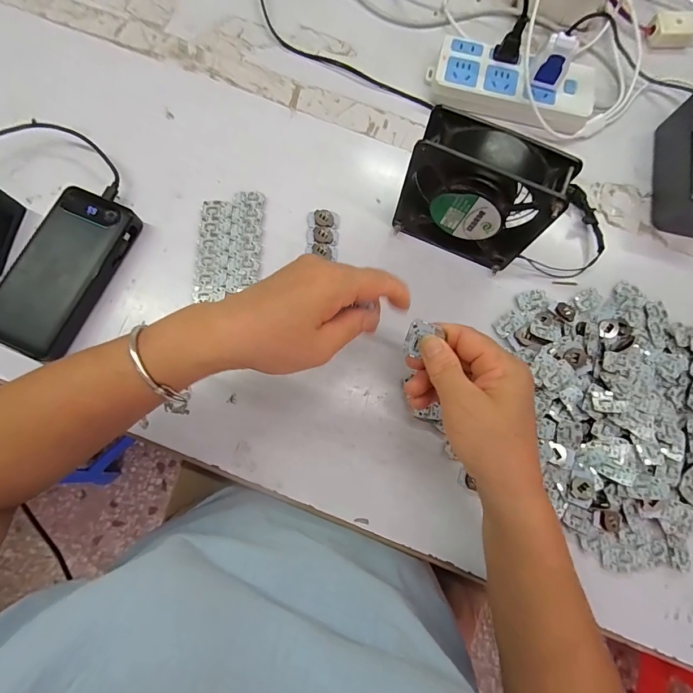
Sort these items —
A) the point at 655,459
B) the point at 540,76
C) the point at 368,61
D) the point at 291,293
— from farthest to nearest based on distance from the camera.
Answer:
the point at 368,61
the point at 540,76
the point at 655,459
the point at 291,293

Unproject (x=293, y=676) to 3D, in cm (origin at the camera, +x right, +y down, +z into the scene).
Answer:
(-2.7, 16.9, 19.6)

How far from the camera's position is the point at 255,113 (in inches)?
16.35

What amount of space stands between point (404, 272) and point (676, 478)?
295 mm

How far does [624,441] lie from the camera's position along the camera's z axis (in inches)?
13.09

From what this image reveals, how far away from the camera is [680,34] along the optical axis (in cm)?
43.6

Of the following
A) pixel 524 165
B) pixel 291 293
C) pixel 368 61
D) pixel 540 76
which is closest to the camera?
pixel 291 293

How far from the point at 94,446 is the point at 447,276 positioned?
13.08 inches

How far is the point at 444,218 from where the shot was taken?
34.3 centimetres

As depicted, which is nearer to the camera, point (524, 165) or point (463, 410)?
point (463, 410)

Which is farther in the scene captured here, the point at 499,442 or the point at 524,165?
the point at 524,165

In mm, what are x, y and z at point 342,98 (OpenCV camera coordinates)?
(-4, -277, 426)

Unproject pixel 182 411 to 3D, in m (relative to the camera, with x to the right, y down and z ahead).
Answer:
(-0.147, 0.058, 0.343)

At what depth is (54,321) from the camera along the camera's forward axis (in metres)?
0.334

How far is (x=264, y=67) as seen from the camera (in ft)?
1.411

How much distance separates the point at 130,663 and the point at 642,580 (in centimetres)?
38.3

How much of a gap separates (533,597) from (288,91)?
513 millimetres

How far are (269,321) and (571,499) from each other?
293 millimetres

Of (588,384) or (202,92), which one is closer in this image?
(588,384)

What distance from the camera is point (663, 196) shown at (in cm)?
39.3

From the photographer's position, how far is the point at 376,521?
0.329m

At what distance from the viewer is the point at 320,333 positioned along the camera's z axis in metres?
0.239

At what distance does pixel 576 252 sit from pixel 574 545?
28.1cm
